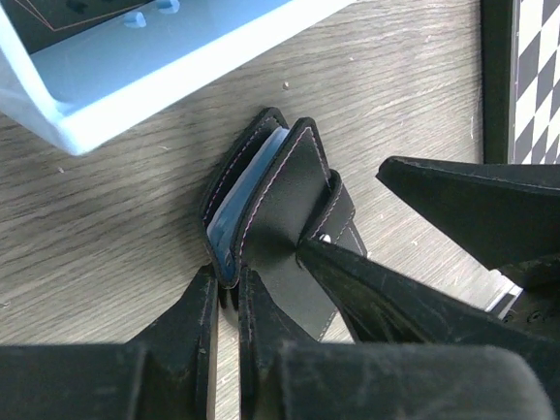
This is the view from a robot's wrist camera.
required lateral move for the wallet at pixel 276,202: Right
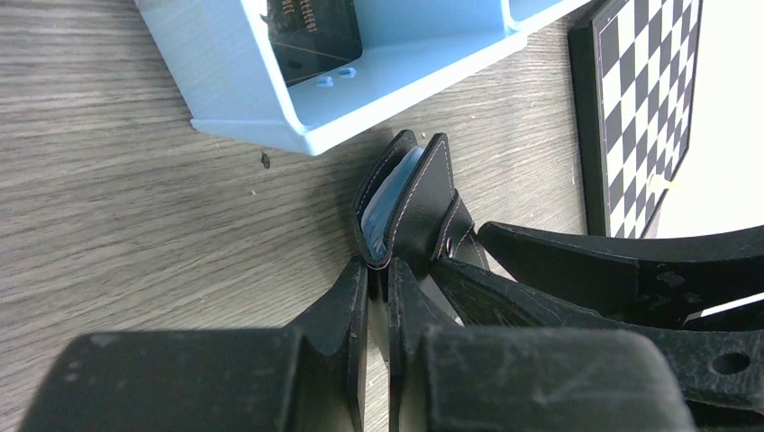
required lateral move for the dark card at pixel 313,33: Left
